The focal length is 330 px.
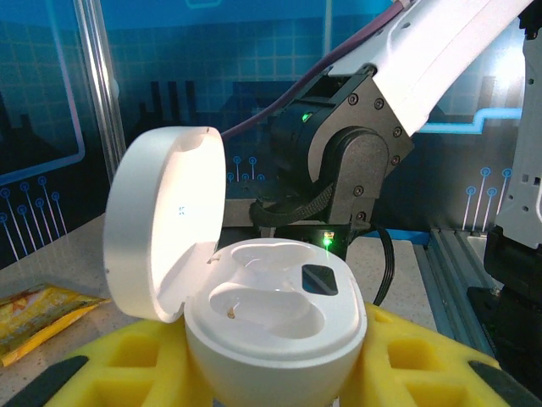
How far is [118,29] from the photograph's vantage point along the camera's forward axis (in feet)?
2.313

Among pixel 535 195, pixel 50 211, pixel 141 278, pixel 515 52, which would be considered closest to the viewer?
pixel 141 278

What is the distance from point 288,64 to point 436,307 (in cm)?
49.8

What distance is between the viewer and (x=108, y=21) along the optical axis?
70.4 centimetres

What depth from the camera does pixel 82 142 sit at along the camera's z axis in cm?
72.4

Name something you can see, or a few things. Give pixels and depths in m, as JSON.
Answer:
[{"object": "charging case", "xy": [275, 326], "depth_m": 0.066}]

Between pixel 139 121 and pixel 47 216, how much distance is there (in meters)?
0.283

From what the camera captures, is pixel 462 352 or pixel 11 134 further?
pixel 11 134

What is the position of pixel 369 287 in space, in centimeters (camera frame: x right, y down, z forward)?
(15.1, 12.8, 50.2)

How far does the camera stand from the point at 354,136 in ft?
0.572

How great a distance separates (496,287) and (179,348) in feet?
1.838

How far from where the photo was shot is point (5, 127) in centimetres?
56.8

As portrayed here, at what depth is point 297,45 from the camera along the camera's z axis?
628 millimetres

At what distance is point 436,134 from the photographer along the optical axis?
0.617m

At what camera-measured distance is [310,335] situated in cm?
6.4

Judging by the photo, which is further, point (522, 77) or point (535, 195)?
point (522, 77)

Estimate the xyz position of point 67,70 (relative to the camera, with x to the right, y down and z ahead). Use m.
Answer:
(-0.421, -0.273, 0.674)

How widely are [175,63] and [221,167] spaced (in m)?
0.693
